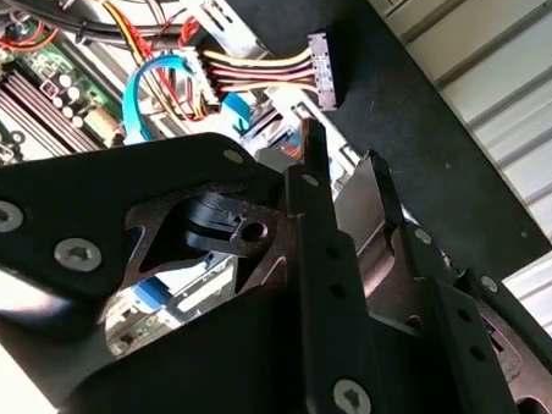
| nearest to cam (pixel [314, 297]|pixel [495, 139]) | Pixel [314, 297]. |
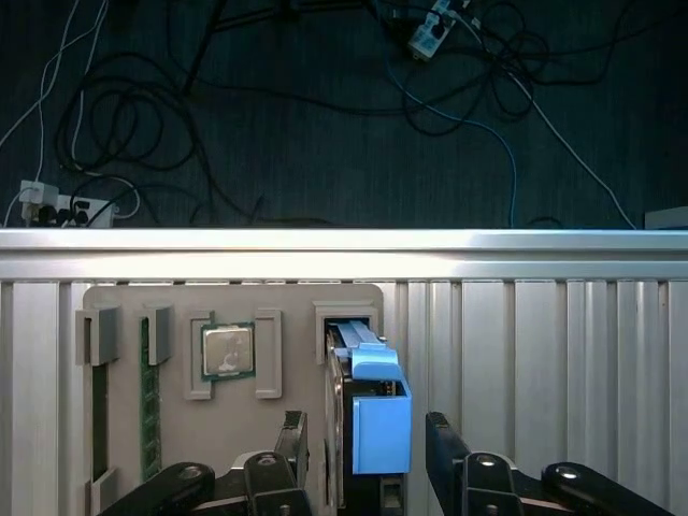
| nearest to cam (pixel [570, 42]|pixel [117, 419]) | Pixel [117, 419]. |
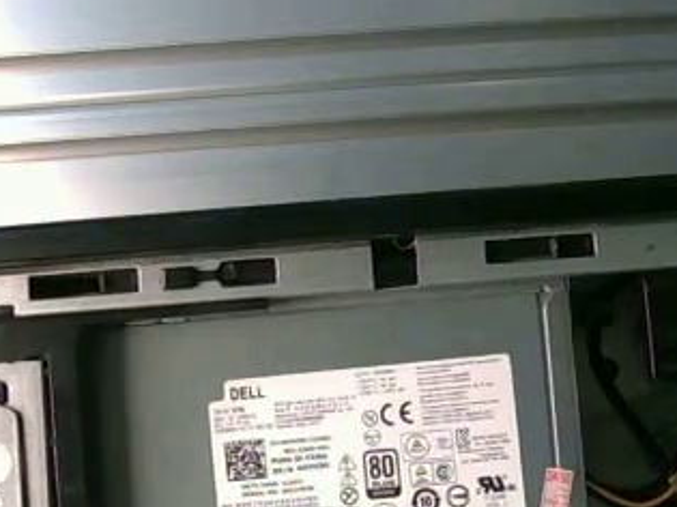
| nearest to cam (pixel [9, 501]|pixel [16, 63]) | Pixel [9, 501]. |
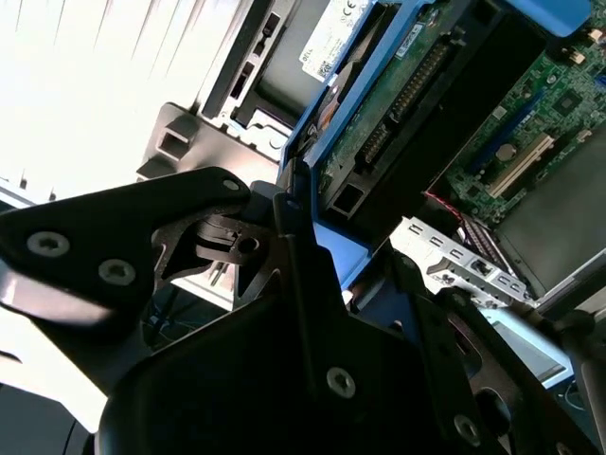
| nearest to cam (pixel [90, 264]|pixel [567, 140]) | Pixel [90, 264]. |
